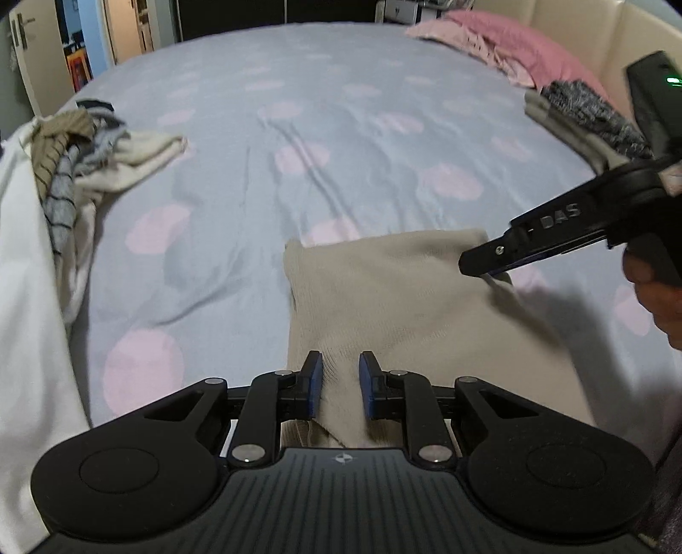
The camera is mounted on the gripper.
* **sensor-to-beige garment at (405, 298) distance:** 0.203 metres.
* **the surface at (183, 350) depth:** 0.200 metres.
* **the surface at (429, 391) or the surface at (88, 411) nearer camera:** The surface at (429, 391).
* **viewer distance to the surface at (513, 368):** 0.182 metres.
* **farthest of the surface at (134, 424) and the surface at (95, 340):** The surface at (95, 340).
